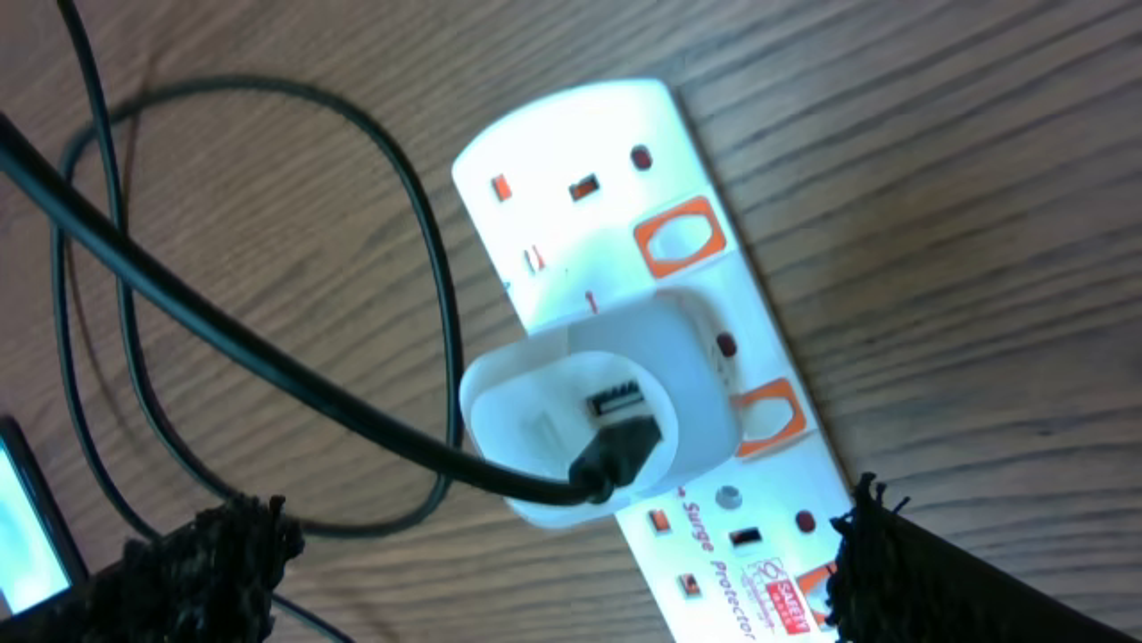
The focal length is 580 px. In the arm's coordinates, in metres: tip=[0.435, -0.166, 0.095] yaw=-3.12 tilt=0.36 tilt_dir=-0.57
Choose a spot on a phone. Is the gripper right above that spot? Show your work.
Phone: pixel (41, 561)
Where the gripper would land: (591, 482)
Offset right in the image ≈ -0.338 m
Offset up in the image ≈ -0.151 m
Image right, in the arm's axes = (cos(yaw), sin(yaw)) = (cos(-3.12), sin(-3.12)) = (-1.000, -0.022)
Image up, in the arm's axes = (-sin(yaw), cos(yaw)) = (0.022, -1.000)
Move = offset right × image right + offset up × image up = -0.338 × (-1.000, -0.022) + (-0.151) × (0.022, -1.000) = (0.335, 0.158) m
Goal = tip + move = (0.435, -0.166) + (0.335, 0.158) = (0.770, -0.008) m
Distance to move = √(0.335² + 0.158²) = 0.370 m
Lined up (within 0.02 m)? 0.370 ≥ 0.02, so no
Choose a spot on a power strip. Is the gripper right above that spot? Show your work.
Power strip: pixel (584, 186)
Where the gripper would land: (591, 482)
Offset right in the image ≈ -0.019 m
Offset up in the image ≈ 0.054 m
Image right, in the arm's axes = (cos(yaw), sin(yaw)) = (cos(-3.12), sin(-3.12)) = (-1.000, -0.022)
Image up, in the arm's axes = (-sin(yaw), cos(yaw)) = (0.022, -1.000)
Move = offset right × image right + offset up × image up = -0.019 × (-1.000, -0.022) + 0.054 × (0.022, -1.000) = (0.020, -0.054) m
Goal = tip + move = (0.435, -0.166) + (0.020, -0.054) = (0.455, -0.220) m
Distance to move = √(0.020² + (-0.054)²) = 0.058 m
Lined up (within 0.02 m)? 0.058 ≥ 0.02, so no
